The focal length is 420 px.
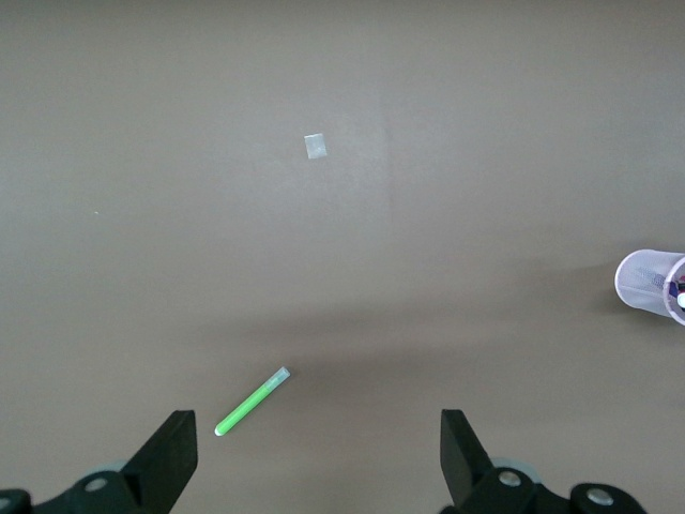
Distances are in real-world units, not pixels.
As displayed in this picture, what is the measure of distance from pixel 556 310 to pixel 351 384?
0.980ft

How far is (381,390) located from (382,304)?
0.12 meters

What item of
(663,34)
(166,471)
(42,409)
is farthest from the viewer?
(42,409)

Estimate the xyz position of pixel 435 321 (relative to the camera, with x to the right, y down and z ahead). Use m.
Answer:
(0.122, 0.082, 0.566)

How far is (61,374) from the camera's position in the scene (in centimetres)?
57.3

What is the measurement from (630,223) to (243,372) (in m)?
0.56

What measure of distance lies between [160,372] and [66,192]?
0.890 feet

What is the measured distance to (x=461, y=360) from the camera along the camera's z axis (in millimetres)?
571

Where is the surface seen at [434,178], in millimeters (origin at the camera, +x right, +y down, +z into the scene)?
(116, -109, 545)

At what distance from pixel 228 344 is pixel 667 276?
0.55m

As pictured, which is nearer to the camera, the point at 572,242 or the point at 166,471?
the point at 166,471

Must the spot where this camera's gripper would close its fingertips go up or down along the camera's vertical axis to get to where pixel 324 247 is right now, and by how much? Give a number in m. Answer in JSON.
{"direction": "up", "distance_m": 0.081}

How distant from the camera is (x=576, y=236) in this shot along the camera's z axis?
1.815 ft

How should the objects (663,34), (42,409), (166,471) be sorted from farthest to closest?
(42,409), (663,34), (166,471)

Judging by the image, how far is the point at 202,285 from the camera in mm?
560

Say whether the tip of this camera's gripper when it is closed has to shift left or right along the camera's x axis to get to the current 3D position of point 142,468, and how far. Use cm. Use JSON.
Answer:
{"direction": "left", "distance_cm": 4.6}

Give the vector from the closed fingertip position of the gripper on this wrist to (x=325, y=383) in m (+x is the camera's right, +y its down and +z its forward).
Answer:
(-0.017, 0.107, 0.410)

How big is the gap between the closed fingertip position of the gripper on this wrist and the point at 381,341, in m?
0.41

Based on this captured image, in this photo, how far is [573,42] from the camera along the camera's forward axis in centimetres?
52.6

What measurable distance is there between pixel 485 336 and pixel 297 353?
10.22 inches

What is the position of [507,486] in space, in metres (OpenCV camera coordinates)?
(0.040, 0.055, 0.100)

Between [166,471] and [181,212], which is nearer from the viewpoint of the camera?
[166,471]

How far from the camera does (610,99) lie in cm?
53.4

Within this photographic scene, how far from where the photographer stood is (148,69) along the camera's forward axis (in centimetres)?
52.8

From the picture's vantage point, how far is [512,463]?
1.925ft

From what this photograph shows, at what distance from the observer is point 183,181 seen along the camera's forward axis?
544 mm
